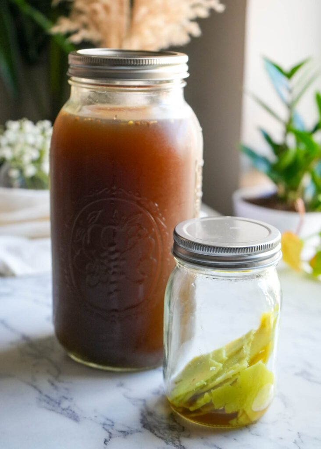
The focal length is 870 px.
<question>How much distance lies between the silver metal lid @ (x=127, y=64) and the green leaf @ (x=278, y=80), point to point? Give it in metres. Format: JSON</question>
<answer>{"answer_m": 0.441}</answer>
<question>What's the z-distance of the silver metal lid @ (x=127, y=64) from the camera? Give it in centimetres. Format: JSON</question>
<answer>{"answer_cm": 63.6}</answer>
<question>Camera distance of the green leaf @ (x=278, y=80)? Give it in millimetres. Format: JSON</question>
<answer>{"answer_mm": 1041}</answer>
